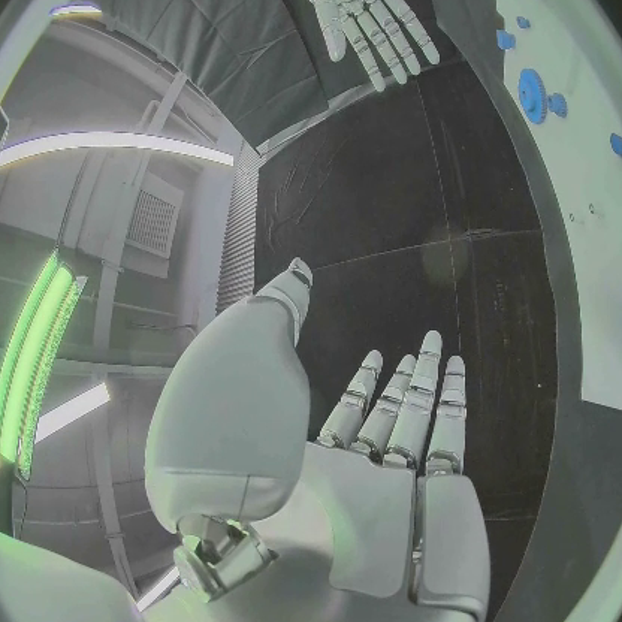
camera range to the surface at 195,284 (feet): 5.9
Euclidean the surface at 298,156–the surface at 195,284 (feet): 4.5
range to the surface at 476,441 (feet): 1.4
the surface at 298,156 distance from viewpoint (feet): 3.8
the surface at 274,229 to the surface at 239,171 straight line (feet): 2.9
